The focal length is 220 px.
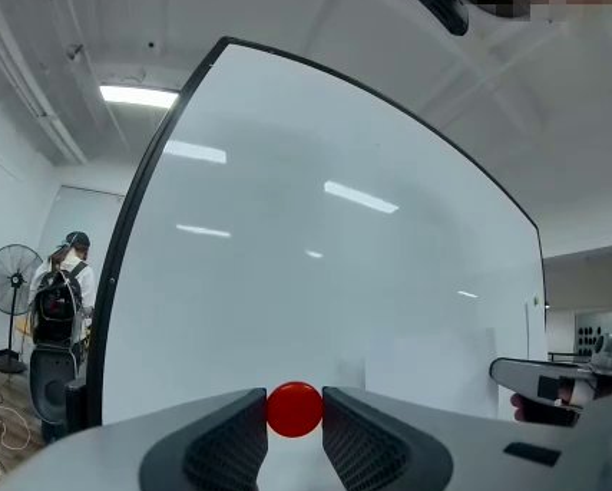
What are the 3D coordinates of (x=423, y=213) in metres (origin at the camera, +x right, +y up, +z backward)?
(0.189, 0.056, -0.330)

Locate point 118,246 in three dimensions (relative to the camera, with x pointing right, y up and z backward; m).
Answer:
(-0.188, 0.006, -0.178)

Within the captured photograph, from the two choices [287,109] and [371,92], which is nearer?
[287,109]

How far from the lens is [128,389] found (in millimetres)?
144

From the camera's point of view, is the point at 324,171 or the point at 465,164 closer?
the point at 324,171

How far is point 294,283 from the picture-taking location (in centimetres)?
22.9

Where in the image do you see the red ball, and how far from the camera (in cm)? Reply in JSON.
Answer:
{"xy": [293, 409], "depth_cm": 8.7}

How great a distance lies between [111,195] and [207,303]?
305.4 centimetres

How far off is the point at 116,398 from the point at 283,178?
0.300 m

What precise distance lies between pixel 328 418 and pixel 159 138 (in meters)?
0.315

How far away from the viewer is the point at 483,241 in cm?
39.1

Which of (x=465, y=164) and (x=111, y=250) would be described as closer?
(x=111, y=250)

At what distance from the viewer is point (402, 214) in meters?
0.310

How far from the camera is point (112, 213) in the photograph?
6.805ft

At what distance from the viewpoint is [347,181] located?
0.291m

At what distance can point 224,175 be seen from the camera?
0.775 feet

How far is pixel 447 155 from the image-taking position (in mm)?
414

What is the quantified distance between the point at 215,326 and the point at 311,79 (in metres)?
0.396
